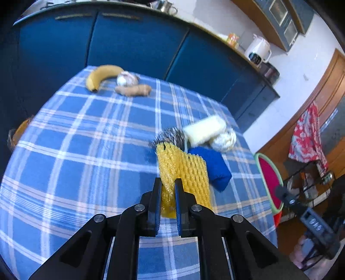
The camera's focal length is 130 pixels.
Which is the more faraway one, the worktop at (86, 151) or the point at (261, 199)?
The point at (261, 199).

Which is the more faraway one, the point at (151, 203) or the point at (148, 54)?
The point at (148, 54).

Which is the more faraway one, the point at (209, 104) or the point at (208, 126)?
The point at (209, 104).

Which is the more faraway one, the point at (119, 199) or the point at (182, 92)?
The point at (182, 92).

